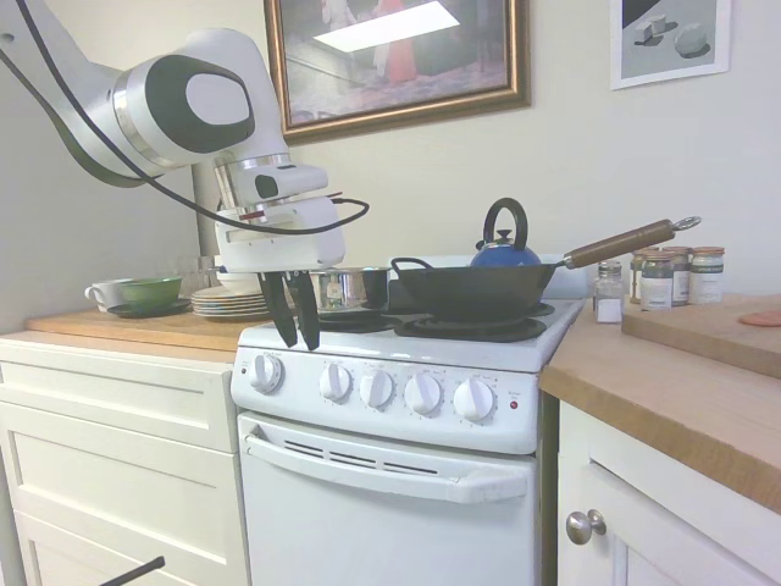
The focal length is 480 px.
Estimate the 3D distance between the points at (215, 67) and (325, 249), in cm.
19.3
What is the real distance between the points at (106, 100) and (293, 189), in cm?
18.0
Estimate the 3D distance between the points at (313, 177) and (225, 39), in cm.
15.9
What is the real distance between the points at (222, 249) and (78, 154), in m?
0.19
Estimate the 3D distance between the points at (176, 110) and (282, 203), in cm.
12.6
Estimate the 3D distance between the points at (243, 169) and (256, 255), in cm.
10.5
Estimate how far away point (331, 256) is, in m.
0.50
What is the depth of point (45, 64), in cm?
43.2
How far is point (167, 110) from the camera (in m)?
0.41
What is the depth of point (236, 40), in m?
0.49
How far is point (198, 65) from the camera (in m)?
0.42
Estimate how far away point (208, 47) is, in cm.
46.9
